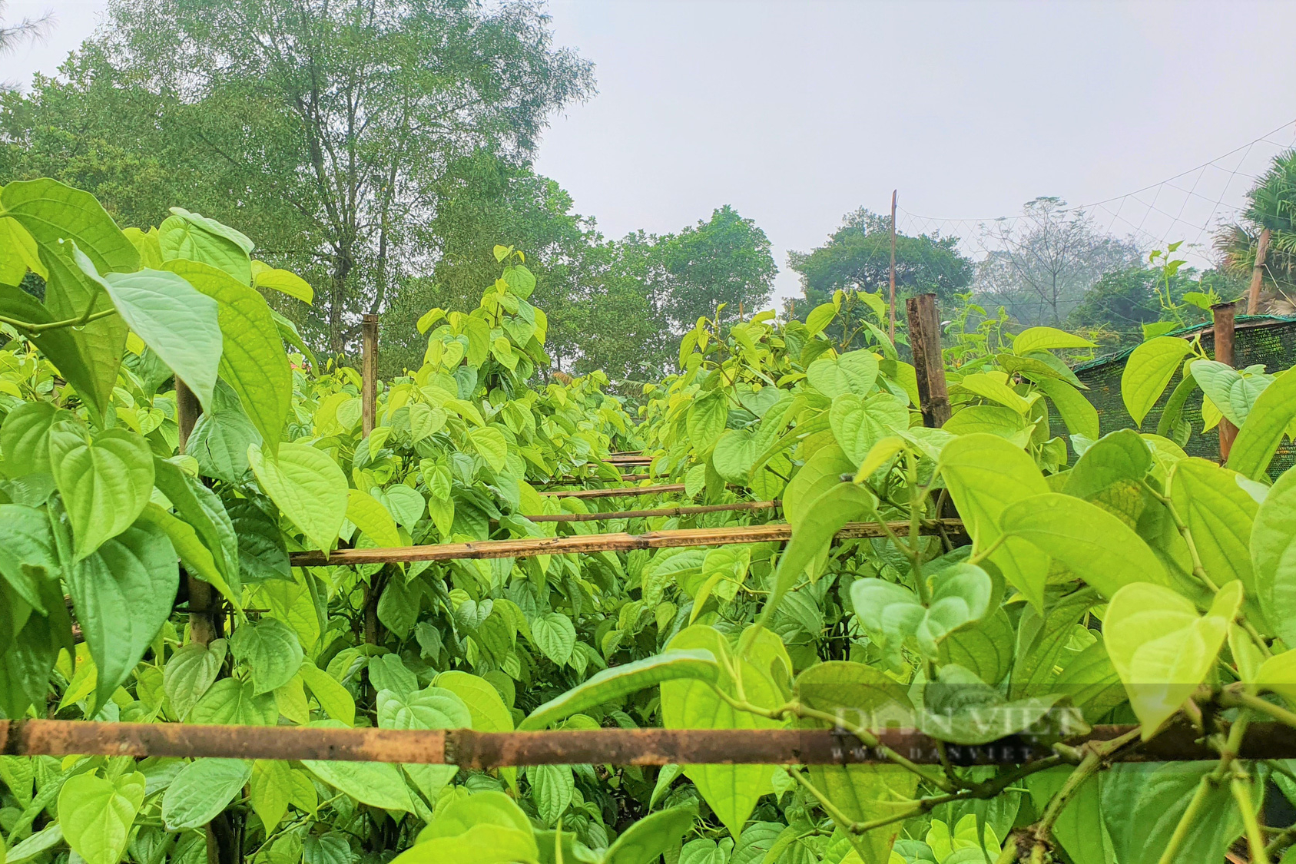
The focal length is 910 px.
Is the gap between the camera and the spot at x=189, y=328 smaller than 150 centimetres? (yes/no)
yes

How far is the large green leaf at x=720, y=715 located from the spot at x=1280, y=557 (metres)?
about 0.377 metres

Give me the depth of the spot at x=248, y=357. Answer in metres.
about 0.801 metres

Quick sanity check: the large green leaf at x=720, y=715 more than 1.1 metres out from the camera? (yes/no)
no

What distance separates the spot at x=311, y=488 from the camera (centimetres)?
about 101.9 centimetres

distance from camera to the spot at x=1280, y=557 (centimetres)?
about 57.6 centimetres

